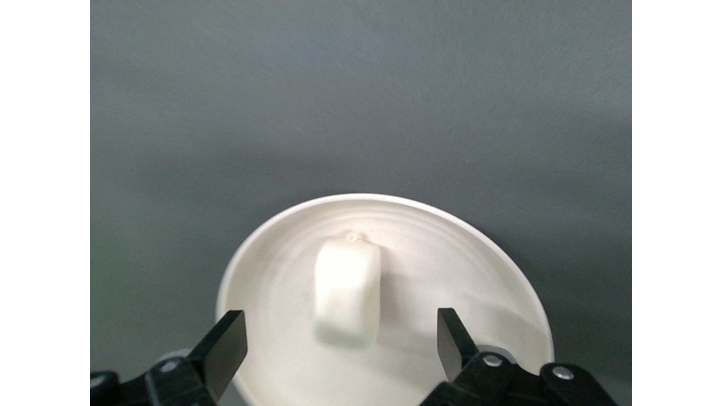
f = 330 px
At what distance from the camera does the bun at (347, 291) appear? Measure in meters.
Roughly 0.187m.

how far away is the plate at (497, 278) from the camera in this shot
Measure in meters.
0.185m from the camera.

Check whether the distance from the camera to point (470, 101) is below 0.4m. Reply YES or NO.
YES.

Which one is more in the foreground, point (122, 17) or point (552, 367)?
Point (552, 367) is nearer the lens.

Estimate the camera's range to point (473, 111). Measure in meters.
About 0.173m.

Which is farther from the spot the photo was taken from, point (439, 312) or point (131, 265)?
Point (131, 265) is more distant.

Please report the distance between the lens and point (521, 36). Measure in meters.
0.160m or so.

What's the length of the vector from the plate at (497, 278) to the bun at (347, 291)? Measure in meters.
It's about 0.085m.

